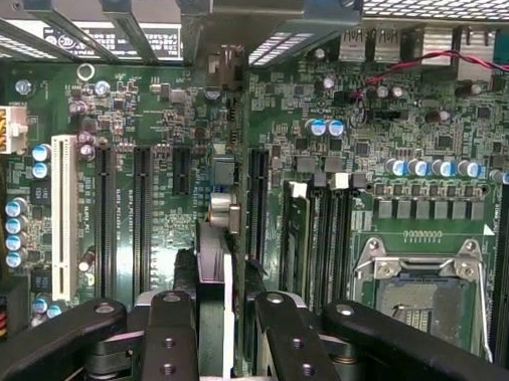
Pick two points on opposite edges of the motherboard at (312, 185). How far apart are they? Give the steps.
True span: about 27.4 cm
Edges: (9, 164), (502, 199)
Span in the image = sqrt((502 - 9)^2 + (199 - 164)^2) = 494 px
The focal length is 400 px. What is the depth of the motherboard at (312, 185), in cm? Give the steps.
Distance from the camera = focal length * true span / span in the image = 400 * 27.4 / 494 = 22.2 cm
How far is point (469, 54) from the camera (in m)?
0.184
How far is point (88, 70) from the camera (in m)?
0.210
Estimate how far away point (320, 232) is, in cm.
21.6
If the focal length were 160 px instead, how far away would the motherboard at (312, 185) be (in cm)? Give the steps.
Distance from the camera = focal length * true span / span in the image = 160 * 27.4 / 494 = 8.9 cm
